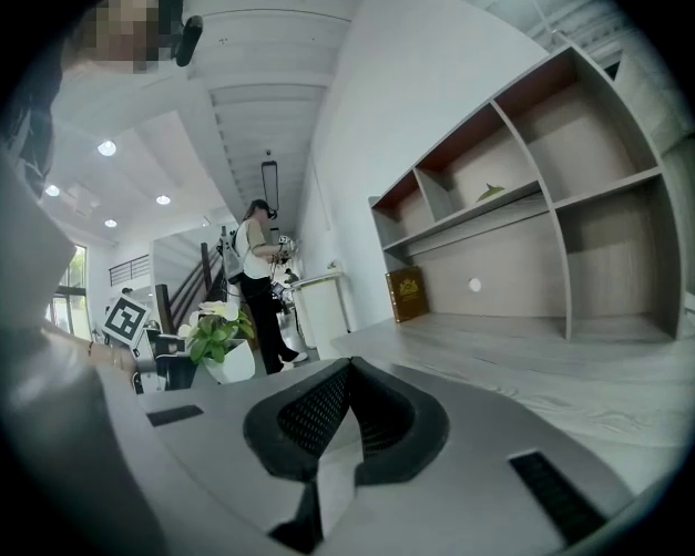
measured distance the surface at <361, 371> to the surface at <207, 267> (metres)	5.10
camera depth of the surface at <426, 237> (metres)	0.63
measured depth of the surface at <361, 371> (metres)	0.09
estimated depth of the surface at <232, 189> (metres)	2.12
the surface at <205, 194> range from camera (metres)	2.84
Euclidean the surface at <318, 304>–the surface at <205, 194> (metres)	3.89
